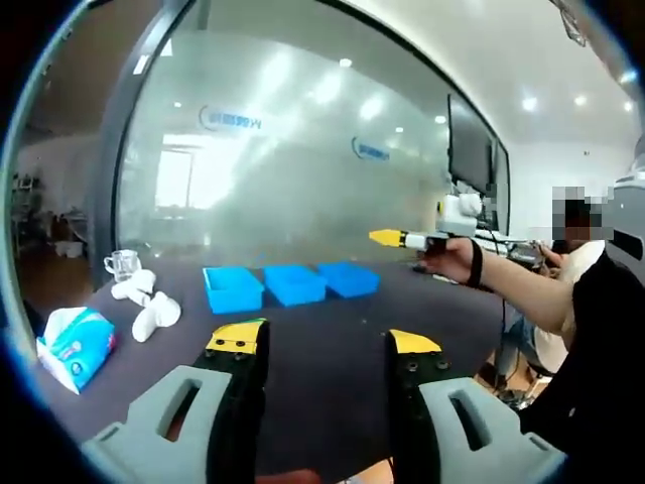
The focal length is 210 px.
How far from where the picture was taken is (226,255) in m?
0.69

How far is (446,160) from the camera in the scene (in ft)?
4.42

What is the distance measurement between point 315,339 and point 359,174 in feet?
2.52

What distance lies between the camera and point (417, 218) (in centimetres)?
120.9

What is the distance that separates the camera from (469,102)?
1616mm

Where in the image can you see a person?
(595,333)

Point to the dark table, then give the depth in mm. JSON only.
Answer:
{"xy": [323, 373], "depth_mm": 246}

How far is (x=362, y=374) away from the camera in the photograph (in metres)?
0.25

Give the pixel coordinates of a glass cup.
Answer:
[124,264]

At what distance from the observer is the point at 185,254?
61.5cm

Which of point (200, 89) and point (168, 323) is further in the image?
point (200, 89)

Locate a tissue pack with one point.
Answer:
(76, 343)

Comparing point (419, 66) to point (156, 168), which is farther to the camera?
point (419, 66)

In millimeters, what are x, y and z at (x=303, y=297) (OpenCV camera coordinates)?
(-57, 151, 477)

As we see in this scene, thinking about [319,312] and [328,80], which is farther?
[328,80]

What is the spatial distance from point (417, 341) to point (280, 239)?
0.74 meters

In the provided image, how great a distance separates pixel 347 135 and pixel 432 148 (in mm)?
724

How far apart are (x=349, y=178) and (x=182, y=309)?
0.80m

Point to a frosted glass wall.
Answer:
(302, 171)

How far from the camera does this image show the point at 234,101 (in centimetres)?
61.7

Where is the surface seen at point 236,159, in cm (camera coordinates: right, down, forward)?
(-32.0, -25.2, 66.4)

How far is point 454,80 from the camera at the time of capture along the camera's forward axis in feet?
4.52
